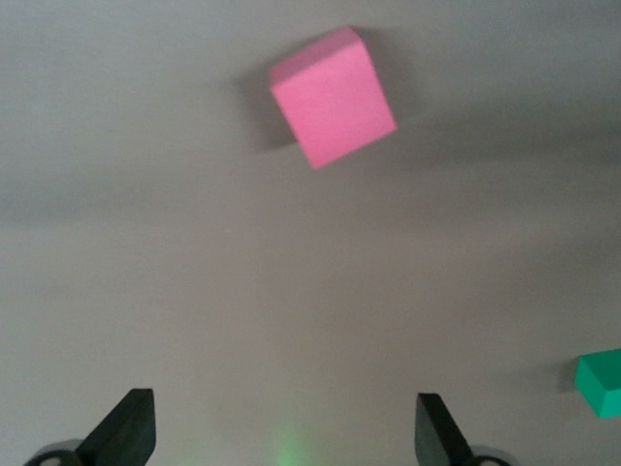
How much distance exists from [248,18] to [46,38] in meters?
0.14

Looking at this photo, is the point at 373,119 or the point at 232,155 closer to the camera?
the point at 373,119

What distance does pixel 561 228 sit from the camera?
0.40m

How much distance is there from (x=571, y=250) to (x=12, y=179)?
490 millimetres

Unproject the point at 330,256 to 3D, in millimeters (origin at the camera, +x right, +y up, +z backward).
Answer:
(18, -22, -405)

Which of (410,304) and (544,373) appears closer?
(410,304)

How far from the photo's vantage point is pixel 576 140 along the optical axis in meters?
0.36

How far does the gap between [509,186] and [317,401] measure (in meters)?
0.32

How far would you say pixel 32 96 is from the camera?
0.32 meters

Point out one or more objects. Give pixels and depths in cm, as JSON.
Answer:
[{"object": "green cube", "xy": [611, 382], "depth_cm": 46.5}]

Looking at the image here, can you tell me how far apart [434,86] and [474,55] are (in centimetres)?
3.4

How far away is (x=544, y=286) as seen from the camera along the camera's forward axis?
43.8 cm

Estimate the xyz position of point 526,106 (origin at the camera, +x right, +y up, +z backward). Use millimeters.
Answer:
(165, 97, -341)

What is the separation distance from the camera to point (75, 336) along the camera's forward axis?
0.44 meters

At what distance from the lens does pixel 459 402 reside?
1.737ft

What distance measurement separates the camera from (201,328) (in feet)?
1.45

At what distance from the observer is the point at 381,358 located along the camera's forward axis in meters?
0.48

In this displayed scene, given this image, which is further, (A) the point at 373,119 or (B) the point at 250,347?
(B) the point at 250,347
